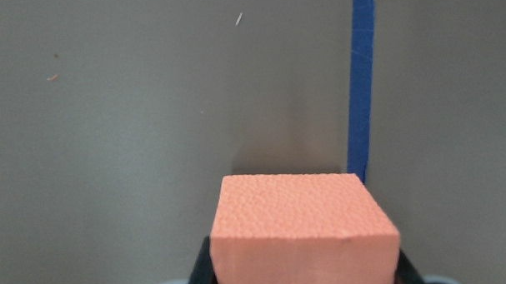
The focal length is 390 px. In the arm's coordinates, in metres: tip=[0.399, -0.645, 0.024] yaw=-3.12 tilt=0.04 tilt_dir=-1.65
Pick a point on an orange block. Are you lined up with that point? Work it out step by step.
Orange block: at (304, 243)
Going straight down, the gripper lands at: (297, 254)
Gap right in the picture ≈ -0.001 m
Gap up in the picture ≈ 0.022 m
Picture right, in the arm's axes = (cos(yaw), sin(yaw)) = (cos(-3.12), sin(-3.12)) = (-1.000, -0.022)
Picture up, in the arm's axes = (-sin(yaw), cos(yaw)) = (0.022, -1.000)
Move = gap right × picture right + gap up × picture up = -0.001 × (-1.000, -0.022) + 0.022 × (0.022, -1.000) = (0.001, -0.022) m
Target = tip + move = (0.399, -0.645) + (0.001, -0.022) = (0.400, -0.667) m
Length of the move = √(0.001² + (-0.022)²) = 0.022 m
Lined up (within 0.02 m)? 0.022 ≥ 0.02, so no
